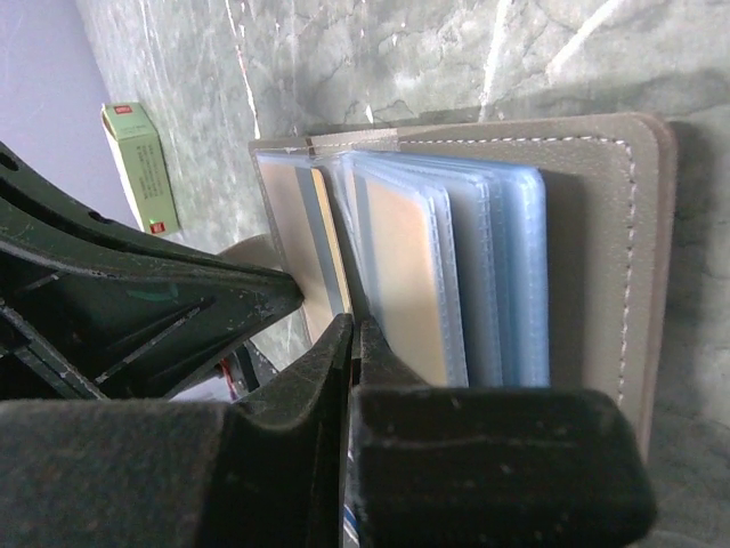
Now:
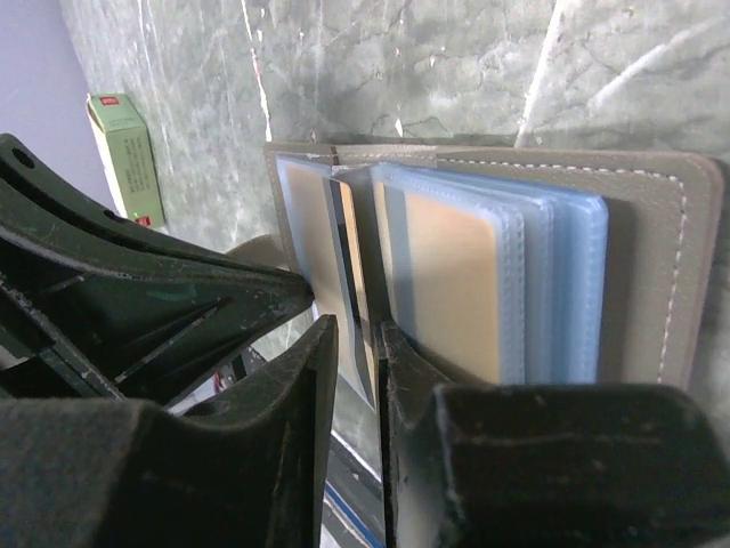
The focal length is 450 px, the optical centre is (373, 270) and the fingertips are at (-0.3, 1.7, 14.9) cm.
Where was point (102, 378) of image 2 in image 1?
[81, 378]
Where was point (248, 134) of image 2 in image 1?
[239, 133]
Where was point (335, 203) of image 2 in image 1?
[313, 198]
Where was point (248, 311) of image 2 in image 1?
[233, 311]
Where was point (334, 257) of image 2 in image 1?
[316, 254]
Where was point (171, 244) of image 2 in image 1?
[154, 244]
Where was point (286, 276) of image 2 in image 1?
[273, 276]
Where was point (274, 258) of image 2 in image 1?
[265, 258]
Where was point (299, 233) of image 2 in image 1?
[284, 231]
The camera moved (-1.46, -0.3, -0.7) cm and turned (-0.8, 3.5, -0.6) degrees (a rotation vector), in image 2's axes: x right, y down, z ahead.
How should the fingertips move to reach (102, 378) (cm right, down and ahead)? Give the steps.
Match in image 1: (81, 378)
Lens distortion: small
Without the rotation = (81, 378) rotated by (0.8, -3.5, 0.6) degrees = (40, 373)
Parallax in x = 40 - 102 = -62 px
Pixels from centre = 40 - 373 = -333 px
Depth = (focal length * move right - pixels from centre * move ahead) / parallax = (450 * (-1.46) - (-333) * (-0.7)) / (-62) = (-657 - 233.1) / (-62) = -890.1 / (-62) = 14.4 cm
Right of the camera = (x - centre x) * depth / focal length = (102 - 373) * 14.4 / 450 = -8.7 cm
Down from the camera = (y - centre y) * depth / focal length = (378 - 270) * 14.4 / 450 = 3.5 cm
From the fingertips = (right, down, depth) - fingertips = (-8.7, 3.5, 14.4) - (-0.3, 1.7, 14.9) = (-8.4, 1.8, -0.5) cm
Between the fingers? no
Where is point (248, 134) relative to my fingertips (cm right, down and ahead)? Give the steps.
Match in image 1: (239, 133)
Lens distortion: small
Without the rotation = (239, 133) rotated by (0.8, -3.5, 0.6) degrees = (209, 122)
Parallax in x = 209 - 248 = -39 px
Pixels from centre = 209 - 373 = -164 px
Depth = (focal length * move right - pixels from centre * move ahead) / parallax = (450 * (-1.46) - (-164) * (-0.7)) / (-39) = (-657 - 114.8) / (-39) = -771.8 / (-39) = 19.8 cm
Right of the camera = (x - centre x) * depth / focal length = (248 - 373) * 19.8 / 450 = -5.5 cm
Down from the camera = (y - centre y) * depth / focal length = (134 - 270) * 19.8 / 450 = -6.0 cm
From the fingertips = (right, down, depth) - fingertips = (-5.5, -6.0, 19.8) - (-0.3, 1.7, 14.9) = (-5.2, -7.7, 4.9) cm
Between the fingers? no
